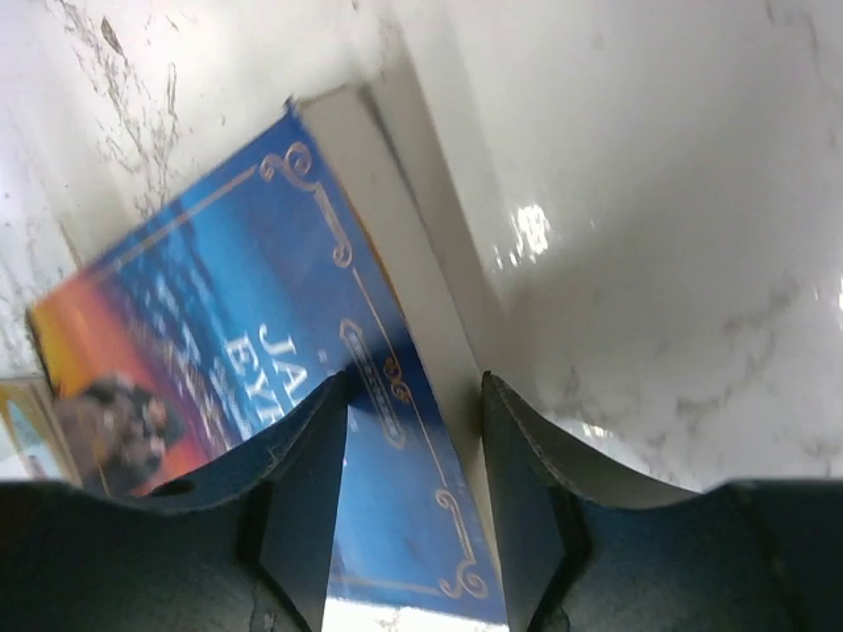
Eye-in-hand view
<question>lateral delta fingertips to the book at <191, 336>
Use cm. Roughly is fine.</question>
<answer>left by 8</answer>
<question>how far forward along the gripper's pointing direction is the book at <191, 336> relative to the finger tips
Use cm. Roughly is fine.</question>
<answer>4</answer>
